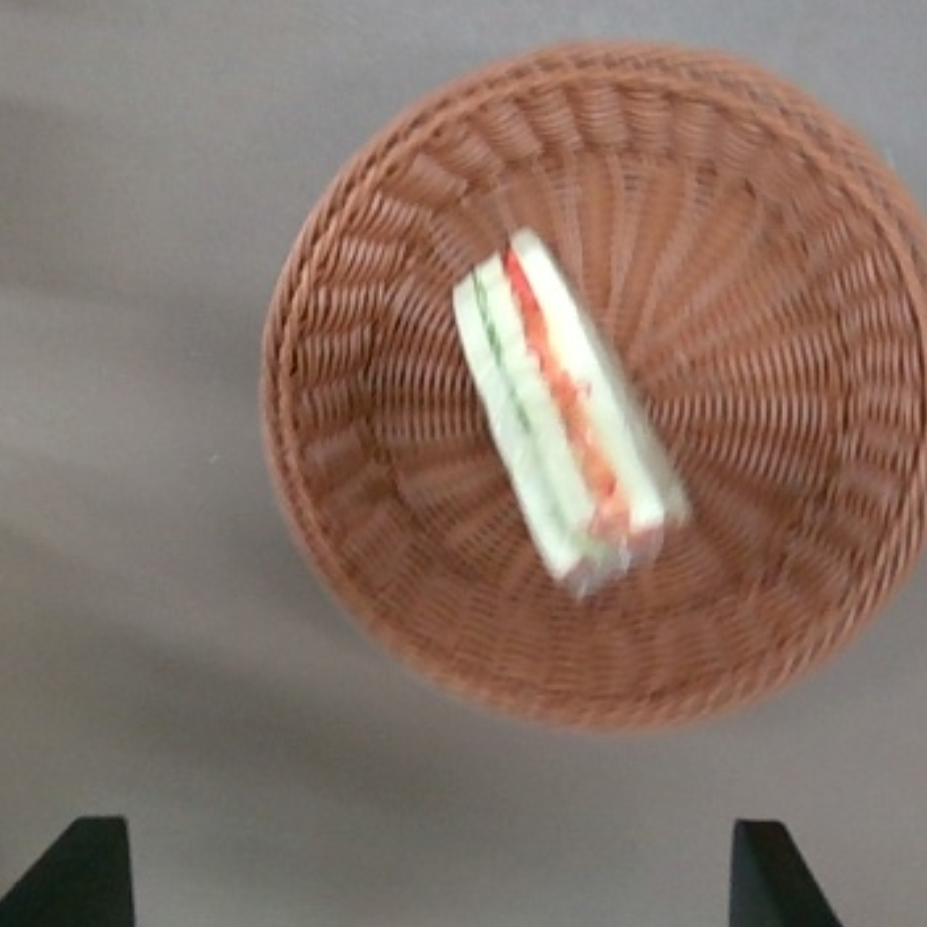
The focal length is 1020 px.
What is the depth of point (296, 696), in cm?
54.5
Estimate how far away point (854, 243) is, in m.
0.418
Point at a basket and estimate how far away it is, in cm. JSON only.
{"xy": [751, 256], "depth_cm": 44.6}
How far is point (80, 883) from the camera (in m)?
0.130
